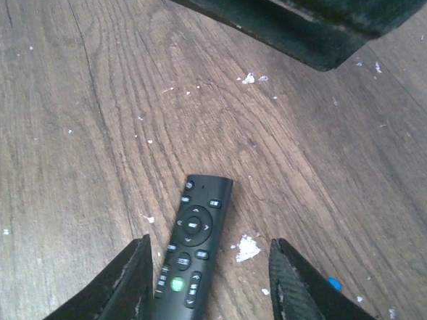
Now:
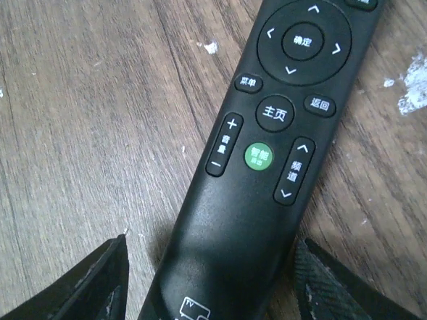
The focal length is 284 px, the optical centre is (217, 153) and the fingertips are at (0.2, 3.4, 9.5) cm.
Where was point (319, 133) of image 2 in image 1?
[202, 268]
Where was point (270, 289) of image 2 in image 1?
out of view
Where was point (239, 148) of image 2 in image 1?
[168, 281]
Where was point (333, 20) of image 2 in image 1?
[204, 214]
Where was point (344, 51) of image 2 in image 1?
[209, 228]
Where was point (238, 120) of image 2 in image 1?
[168, 267]
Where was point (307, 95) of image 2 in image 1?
[195, 250]
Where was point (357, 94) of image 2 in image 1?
[219, 251]
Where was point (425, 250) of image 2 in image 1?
out of view
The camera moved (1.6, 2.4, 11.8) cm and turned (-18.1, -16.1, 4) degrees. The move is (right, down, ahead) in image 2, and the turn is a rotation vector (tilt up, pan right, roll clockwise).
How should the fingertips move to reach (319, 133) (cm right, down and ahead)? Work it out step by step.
In image 1: (202, 268)
Lens distortion: too large to triangulate
Depth by eye ~ 8.7 cm
Right of the camera = (x - centre x) * depth / focal length = (319 - 217) * 8.7 / 284 = 3.1 cm
Down from the camera = (y - centre y) * depth / focal length = (133 - 153) * 8.7 / 284 = -0.6 cm
From the fingertips = (right, down, depth) - fingertips = (3.1, -0.6, 8.7) - (0.2, 3.4, 9.5) = (2.9, -4.0, -0.8) cm
Between the fingers? no
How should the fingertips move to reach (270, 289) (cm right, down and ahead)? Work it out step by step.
In image 1: out of view, so can't triangulate
Depth by eye ~ 8.8 cm
Right of the camera = (x - centre x) * depth / focal length = (270 - 217) * 8.8 / 284 = 1.6 cm
Down from the camera = (y - centre y) * depth / focal length = (289 - 153) * 8.8 / 284 = 4.2 cm
From the fingertips = (right, down, depth) - fingertips = (1.6, 4.2, 8.8) - (0.2, 3.4, 9.5) = (1.4, 0.8, -0.7) cm
Between the fingers? yes
